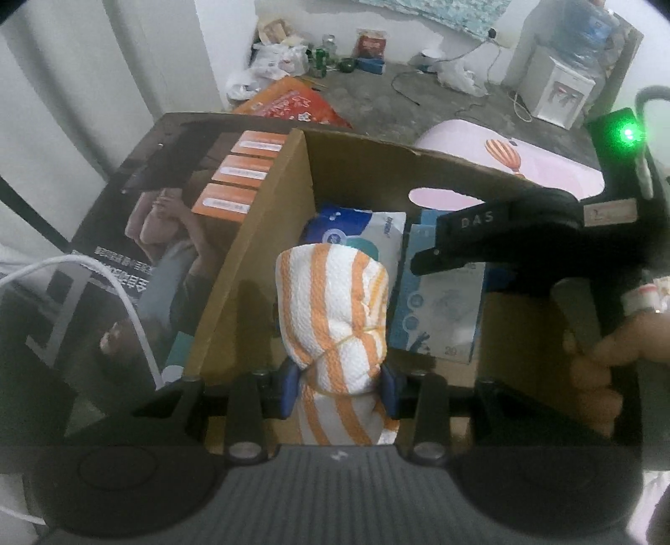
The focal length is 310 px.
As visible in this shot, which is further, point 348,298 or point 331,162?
point 331,162

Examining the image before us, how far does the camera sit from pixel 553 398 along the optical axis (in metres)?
0.212

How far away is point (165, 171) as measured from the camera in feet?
1.440

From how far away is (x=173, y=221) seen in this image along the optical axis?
394 millimetres

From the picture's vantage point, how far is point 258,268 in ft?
0.675

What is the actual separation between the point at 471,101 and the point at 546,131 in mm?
398

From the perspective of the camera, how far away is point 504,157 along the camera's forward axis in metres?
0.380

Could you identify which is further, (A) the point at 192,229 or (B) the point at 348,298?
(A) the point at 192,229

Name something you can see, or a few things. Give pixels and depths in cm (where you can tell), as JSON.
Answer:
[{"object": "blue mask box", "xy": [440, 310]}, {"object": "open cardboard box", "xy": [268, 235], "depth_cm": 21.2}, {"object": "water dispenser", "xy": [561, 92]}, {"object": "blue-and-white soft pack", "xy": [360, 231], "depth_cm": 26.4}, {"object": "white cable", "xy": [126, 302]}, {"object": "rolled orange-and-white striped towel", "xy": [335, 310], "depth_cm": 12.2}]

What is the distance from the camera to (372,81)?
3.899 feet

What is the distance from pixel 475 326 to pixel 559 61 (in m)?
1.507

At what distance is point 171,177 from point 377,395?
47.4cm

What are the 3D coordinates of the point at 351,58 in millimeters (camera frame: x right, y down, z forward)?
(74, -1085, 1224)

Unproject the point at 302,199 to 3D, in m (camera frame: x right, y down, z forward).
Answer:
(-0.030, -0.074, 0.268)

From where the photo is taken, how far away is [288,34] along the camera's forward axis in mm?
1131

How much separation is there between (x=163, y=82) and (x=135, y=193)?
0.962m

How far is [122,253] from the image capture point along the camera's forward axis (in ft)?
1.230
